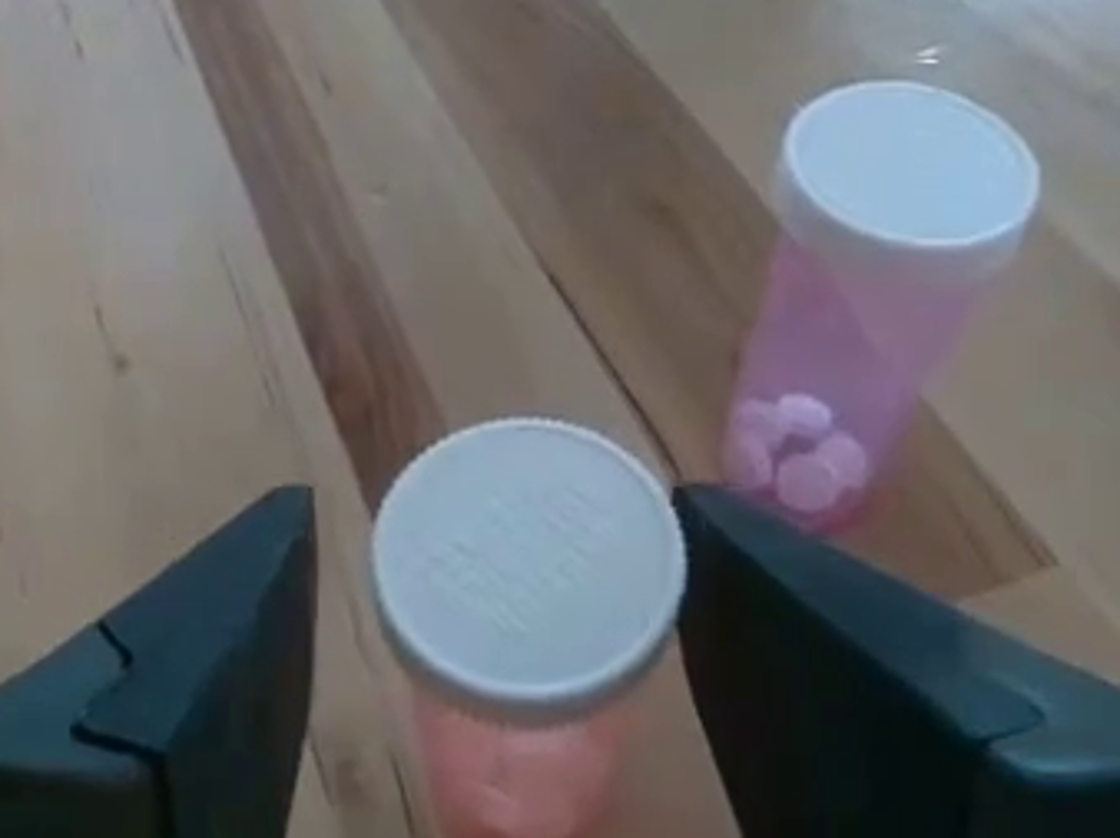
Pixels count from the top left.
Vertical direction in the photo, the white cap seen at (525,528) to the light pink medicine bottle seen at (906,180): up.
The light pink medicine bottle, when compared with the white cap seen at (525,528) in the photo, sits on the right.
